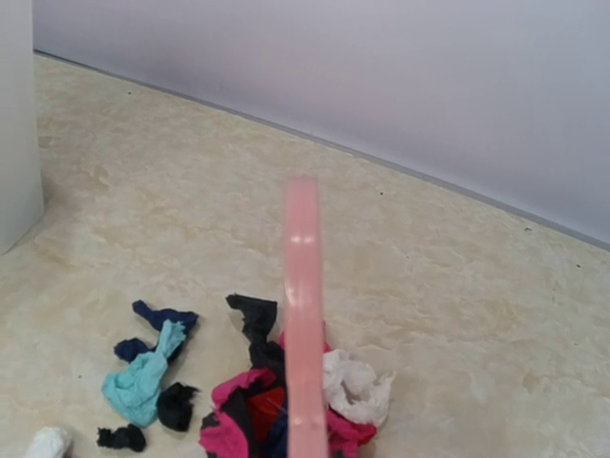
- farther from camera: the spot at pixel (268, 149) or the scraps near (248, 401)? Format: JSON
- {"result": "spot at pixel (268, 149)"}
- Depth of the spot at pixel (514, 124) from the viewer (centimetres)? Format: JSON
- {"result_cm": 53.7}
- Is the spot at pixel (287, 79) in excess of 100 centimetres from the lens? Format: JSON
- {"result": false}
